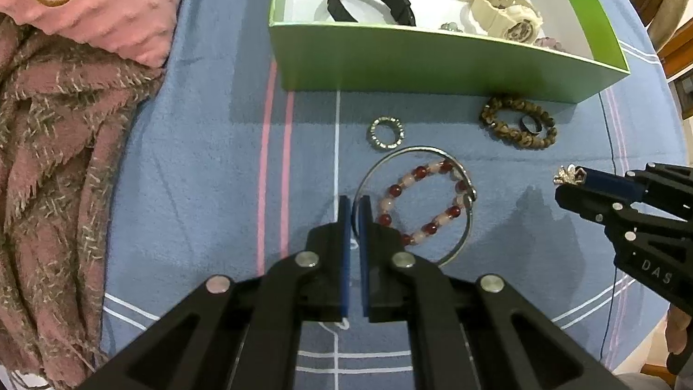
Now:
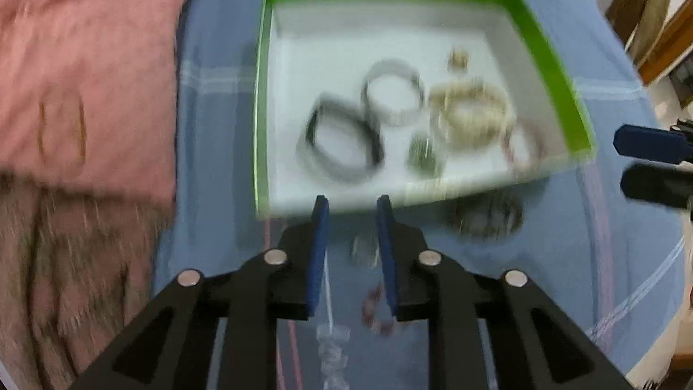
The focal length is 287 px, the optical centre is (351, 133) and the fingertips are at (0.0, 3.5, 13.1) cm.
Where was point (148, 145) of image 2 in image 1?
out of view
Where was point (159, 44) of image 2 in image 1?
out of view
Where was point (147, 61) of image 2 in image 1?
out of view
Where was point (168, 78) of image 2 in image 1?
out of view
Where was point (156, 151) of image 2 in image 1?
out of view
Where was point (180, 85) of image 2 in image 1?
out of view
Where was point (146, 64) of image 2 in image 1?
out of view
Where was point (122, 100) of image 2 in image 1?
out of view
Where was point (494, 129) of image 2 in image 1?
[529, 24]
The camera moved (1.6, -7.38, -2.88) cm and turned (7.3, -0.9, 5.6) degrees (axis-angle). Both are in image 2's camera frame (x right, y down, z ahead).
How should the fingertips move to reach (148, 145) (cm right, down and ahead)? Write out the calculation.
In image 1: out of view, so can't triangulate
Estimated depth ≈ 18.4 cm
Right of the camera ≈ -15.9 cm
Down from the camera ≈ 1.0 cm
From the fingertips = (right, down, depth) − fingertips = (-15.9, 1.0, 18.4) − (0.0, 3.5, 13.1) = (-15.9, -2.5, 5.3) cm
Is that point where the fingertips would close? no
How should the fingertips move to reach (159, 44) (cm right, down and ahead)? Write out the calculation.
In image 1: out of view, so can't triangulate
Estimated depth ≈ 22.3 cm
Right of the camera ≈ -18.7 cm
Down from the camera ≈ -8.7 cm
From the fingertips = (right, down, depth) − fingertips = (-18.7, -8.7, 22.3) − (0.0, 3.5, 13.1) = (-18.7, -12.2, 9.2) cm
Is that point where the fingertips would close? no
